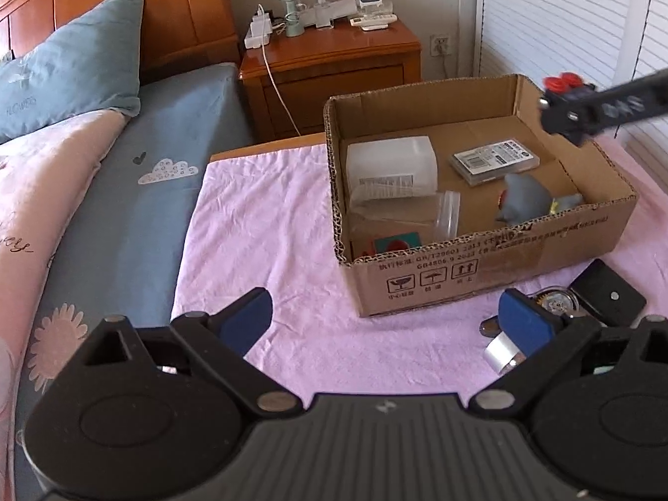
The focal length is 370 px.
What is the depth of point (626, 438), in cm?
4.2
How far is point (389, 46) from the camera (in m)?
0.872
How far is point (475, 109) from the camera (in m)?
0.453
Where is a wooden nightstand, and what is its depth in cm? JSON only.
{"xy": [319, 64], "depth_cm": 86.3}
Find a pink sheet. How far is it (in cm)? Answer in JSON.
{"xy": [261, 223], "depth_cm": 37.0}
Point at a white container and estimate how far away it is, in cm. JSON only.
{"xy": [399, 167], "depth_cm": 33.1}
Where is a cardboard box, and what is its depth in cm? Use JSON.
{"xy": [463, 113], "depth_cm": 45.4}
